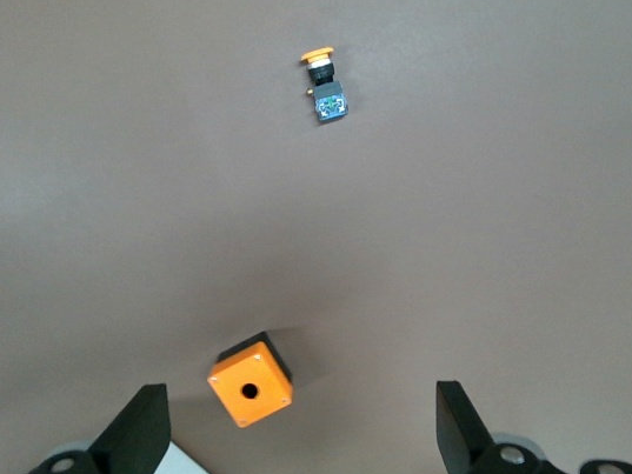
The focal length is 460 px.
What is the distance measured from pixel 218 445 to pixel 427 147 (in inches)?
19.35

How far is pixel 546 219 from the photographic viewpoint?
0.57m

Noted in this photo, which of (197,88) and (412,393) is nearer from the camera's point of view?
(197,88)

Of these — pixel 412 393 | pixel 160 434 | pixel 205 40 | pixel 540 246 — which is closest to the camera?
pixel 160 434

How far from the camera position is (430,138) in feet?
1.79

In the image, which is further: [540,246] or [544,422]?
[544,422]

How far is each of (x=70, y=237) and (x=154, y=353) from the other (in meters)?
0.18

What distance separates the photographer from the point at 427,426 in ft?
2.09

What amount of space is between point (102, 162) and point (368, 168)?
12.62 inches

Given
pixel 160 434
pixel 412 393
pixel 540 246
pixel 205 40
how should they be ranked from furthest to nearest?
1. pixel 412 393
2. pixel 540 246
3. pixel 205 40
4. pixel 160 434

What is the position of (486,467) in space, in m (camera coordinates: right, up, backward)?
(0.039, -0.052, -0.102)

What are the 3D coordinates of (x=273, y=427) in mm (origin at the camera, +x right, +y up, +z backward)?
(-58, -263, -637)

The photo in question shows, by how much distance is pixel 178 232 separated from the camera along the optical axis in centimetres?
57.2

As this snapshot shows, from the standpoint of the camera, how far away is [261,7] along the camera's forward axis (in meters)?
0.51

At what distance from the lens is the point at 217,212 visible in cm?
56.6

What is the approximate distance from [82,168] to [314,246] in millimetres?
295

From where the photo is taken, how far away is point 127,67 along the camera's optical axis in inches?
20.69

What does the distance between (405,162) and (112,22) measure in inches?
14.74

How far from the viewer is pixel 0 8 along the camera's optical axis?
20.11 inches

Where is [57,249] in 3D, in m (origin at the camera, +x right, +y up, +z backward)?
(-0.322, -0.016, -0.576)

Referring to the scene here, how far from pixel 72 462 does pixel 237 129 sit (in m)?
0.47

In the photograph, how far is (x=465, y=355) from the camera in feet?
2.01

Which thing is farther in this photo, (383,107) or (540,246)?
(540,246)
